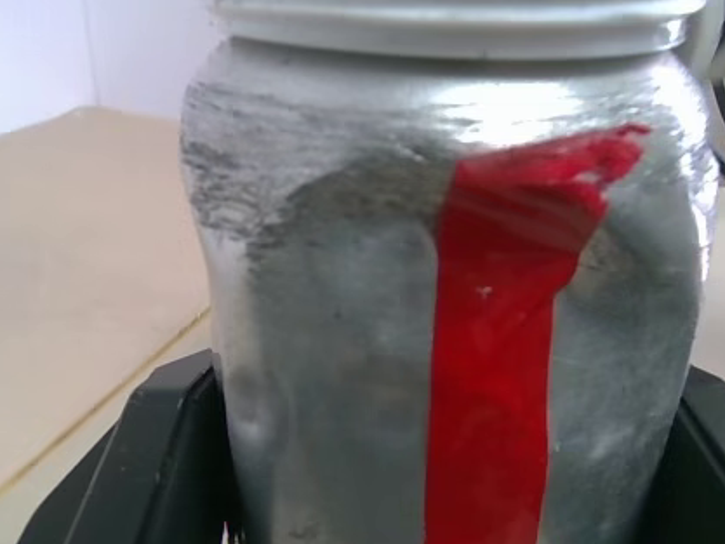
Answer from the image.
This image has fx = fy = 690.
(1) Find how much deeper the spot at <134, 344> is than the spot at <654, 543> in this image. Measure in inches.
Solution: About 10.4 inches.
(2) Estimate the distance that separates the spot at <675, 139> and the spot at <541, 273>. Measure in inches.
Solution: About 0.7 inches.
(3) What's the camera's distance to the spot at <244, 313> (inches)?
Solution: About 2.5 inches.
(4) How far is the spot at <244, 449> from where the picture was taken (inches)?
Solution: About 2.8 inches.
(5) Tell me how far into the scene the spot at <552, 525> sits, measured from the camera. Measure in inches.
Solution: About 2.6 inches.
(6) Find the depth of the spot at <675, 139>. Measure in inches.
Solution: About 2.4 inches.
